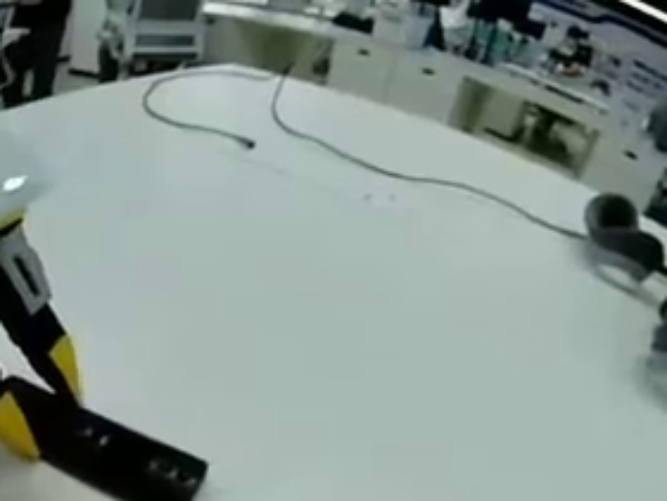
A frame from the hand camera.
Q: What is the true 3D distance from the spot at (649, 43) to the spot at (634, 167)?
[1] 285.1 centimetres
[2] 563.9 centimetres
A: 1
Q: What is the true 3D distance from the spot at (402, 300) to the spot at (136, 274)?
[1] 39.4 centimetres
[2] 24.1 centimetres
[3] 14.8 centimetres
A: 2
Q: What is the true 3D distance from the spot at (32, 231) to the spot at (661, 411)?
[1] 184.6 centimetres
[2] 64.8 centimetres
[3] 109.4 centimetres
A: 2
